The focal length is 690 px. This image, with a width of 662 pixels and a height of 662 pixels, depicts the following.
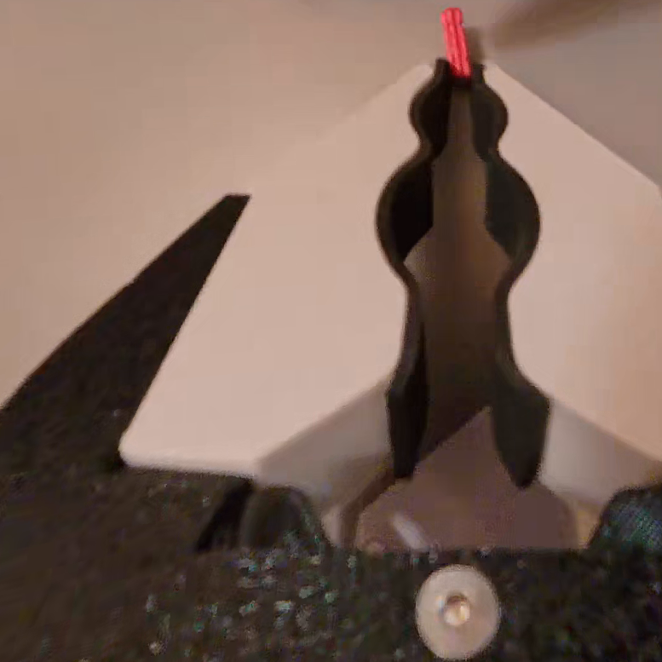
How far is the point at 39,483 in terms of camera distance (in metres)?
0.07

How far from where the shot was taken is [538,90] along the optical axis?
139mm

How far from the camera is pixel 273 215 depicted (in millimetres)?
96

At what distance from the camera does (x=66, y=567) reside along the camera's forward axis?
0.226 feet

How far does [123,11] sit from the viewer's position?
0.537ft

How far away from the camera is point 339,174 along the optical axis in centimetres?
10.1

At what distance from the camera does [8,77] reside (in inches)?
6.76

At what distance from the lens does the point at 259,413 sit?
0.247ft

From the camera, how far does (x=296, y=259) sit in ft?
0.29
